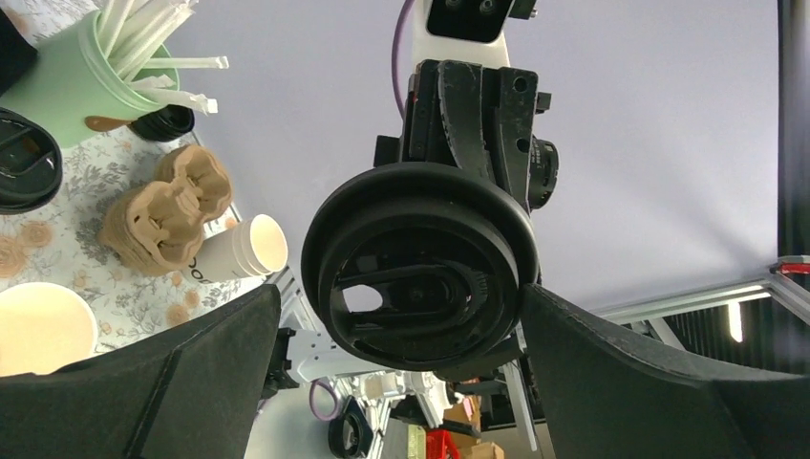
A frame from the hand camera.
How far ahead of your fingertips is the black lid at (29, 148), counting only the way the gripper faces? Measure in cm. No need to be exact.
20

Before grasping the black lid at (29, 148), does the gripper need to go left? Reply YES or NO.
YES.

